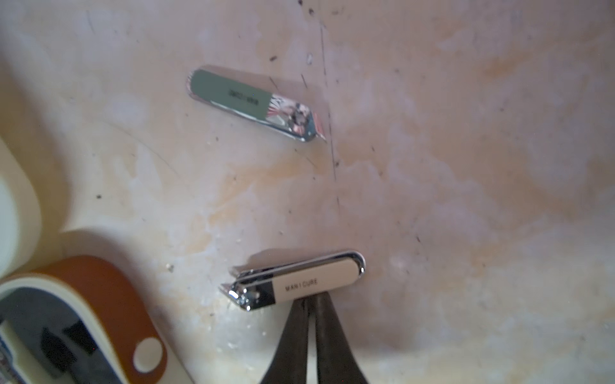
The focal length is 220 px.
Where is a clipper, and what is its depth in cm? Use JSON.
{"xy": [261, 287], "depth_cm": 9.6}
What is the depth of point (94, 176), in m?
0.102
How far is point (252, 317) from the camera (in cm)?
10.3
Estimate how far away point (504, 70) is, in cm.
8.8
